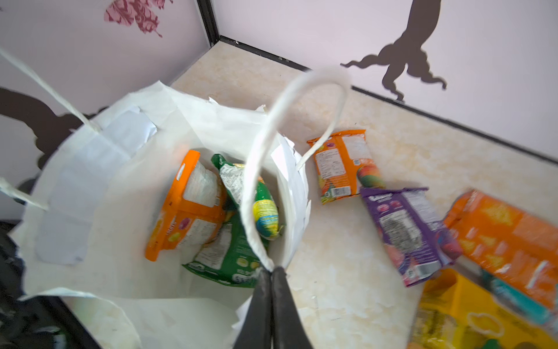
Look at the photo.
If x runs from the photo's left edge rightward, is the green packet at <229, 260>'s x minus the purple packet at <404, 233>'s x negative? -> yes
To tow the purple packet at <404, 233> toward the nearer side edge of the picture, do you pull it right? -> yes
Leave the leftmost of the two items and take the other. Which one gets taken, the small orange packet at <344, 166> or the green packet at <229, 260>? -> the small orange packet
